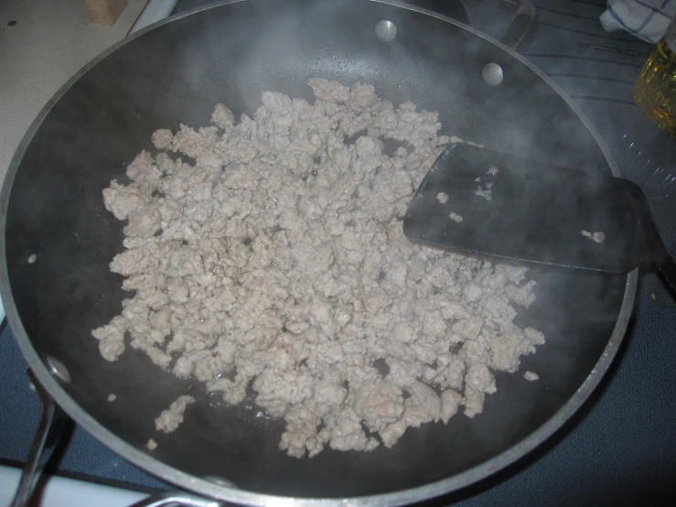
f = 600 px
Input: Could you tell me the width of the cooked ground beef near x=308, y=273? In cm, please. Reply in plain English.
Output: Somewhere near 21.0 cm.
